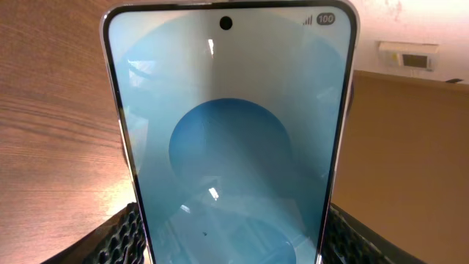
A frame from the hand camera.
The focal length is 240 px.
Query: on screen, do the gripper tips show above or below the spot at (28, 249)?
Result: In the frame, the gripper tips are above the spot at (28, 249).
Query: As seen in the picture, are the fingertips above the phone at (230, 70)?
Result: No.
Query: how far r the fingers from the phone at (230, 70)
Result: 58 mm away.
